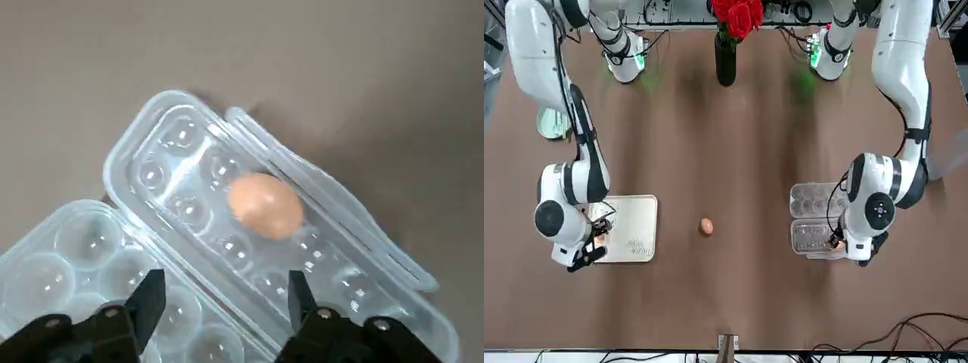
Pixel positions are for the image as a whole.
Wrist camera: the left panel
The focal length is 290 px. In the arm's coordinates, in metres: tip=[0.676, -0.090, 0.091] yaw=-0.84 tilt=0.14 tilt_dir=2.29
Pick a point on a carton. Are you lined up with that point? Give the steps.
Carton: pixel (189, 227)
Where the gripper would land: (250, 232)
Error right in the picture ≈ -0.054 m
Error up in the picture ≈ 0.003 m
Picture right, in the arm's axes = (cos(yaw), sin(yaw)) = (cos(-0.84), sin(-0.84)) = (0.667, -0.745)
Picture up, in the arm's axes = (-sin(yaw), cos(yaw)) = (0.745, 0.667)
Move = error right × picture right + error up × picture up = -0.054 × (0.667, -0.745) + 0.003 × (0.745, 0.667) = (-0.034, 0.042) m
Target = tip + move = (0.676, -0.090) + (-0.034, 0.042) = (0.642, -0.048) m
Length of the move = √((-0.034)² + 0.042²) = 0.054 m
Lined up (within 0.02 m)? 0.054 ≥ 0.02, so no
